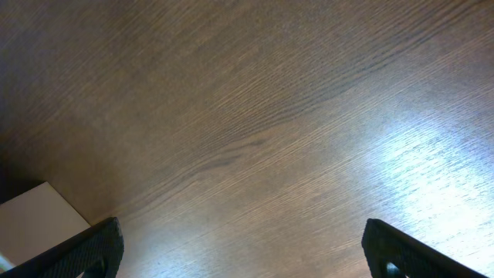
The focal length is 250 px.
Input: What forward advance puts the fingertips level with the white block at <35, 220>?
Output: 17.0 centimeters
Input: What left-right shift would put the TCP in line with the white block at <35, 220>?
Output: Left by 26.9 centimeters
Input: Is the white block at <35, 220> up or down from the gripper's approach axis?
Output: Down
